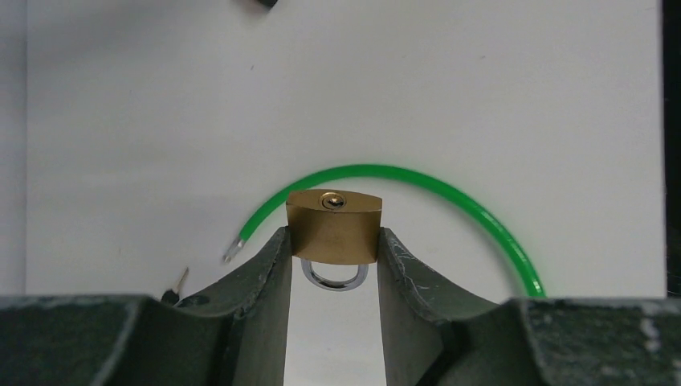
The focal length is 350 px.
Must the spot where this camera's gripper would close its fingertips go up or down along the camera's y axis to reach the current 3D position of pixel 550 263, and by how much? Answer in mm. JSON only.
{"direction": "down", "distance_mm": 35}

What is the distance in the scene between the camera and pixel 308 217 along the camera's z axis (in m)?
0.131

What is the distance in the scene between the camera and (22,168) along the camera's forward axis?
469mm

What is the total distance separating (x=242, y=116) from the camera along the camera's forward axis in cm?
35.5

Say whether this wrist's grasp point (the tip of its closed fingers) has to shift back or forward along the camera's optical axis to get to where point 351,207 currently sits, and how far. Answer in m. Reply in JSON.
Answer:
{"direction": "back", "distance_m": 0.021}

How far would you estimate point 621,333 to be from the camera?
0.033 meters

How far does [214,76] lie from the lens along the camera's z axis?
1.205 feet

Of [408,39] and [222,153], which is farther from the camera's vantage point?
[222,153]

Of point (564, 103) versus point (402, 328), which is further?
point (564, 103)

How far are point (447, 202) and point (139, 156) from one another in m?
0.349

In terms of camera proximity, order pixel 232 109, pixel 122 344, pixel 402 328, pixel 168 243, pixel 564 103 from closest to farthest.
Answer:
pixel 122 344, pixel 402 328, pixel 564 103, pixel 232 109, pixel 168 243

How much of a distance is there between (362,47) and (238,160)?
16.6cm

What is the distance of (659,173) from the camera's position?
240 mm

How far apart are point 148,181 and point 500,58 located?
1.256 ft

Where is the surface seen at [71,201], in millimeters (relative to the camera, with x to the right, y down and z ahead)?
(-350, 10, 439)

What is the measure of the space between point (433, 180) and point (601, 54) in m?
0.152

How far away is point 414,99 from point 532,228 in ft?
0.462

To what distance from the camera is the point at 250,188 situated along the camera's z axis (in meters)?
0.351

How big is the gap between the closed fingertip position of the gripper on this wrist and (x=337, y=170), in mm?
167

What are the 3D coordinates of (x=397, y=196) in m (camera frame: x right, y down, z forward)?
(0.047, 0.002, 0.301)

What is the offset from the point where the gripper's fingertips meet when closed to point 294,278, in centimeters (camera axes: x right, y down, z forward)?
(-4.5, 6.4, 18.3)

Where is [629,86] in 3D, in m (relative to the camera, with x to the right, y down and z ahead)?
(0.207, -0.077, 0.247)

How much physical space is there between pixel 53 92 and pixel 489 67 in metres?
0.534

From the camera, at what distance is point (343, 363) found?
1.033ft

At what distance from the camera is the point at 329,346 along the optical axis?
31.9cm

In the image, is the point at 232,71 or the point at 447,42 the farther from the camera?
the point at 232,71

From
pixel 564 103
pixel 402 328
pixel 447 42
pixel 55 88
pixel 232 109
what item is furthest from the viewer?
pixel 55 88
